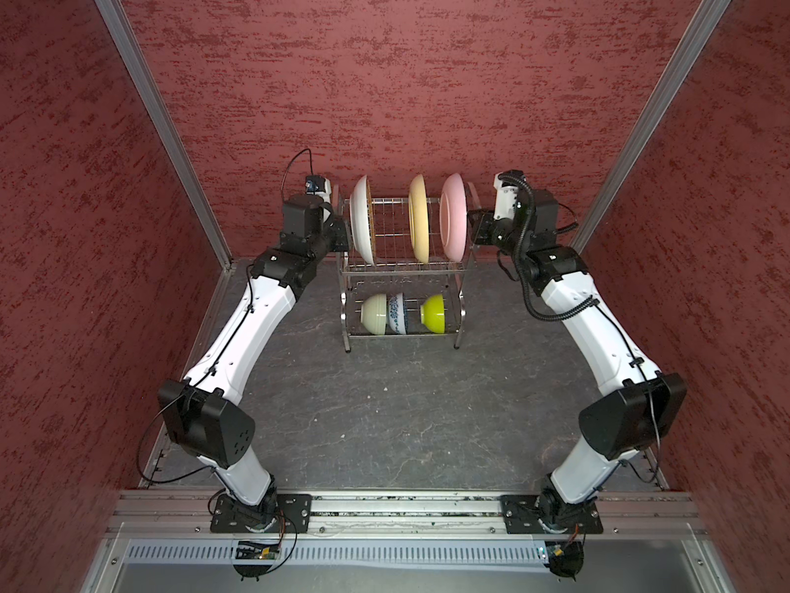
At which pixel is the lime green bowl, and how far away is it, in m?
(433, 311), 0.935 m
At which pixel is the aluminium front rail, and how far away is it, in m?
(364, 529), 0.745 m
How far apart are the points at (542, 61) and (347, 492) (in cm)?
104.7
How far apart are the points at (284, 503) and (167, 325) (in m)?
0.539
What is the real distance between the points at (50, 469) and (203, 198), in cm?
73.9
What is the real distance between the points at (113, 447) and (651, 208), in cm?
135.9
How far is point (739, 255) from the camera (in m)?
0.675
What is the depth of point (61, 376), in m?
0.623
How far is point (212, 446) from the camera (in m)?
0.455
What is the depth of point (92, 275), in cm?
69.1
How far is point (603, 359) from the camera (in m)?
0.485
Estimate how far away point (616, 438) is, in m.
0.464
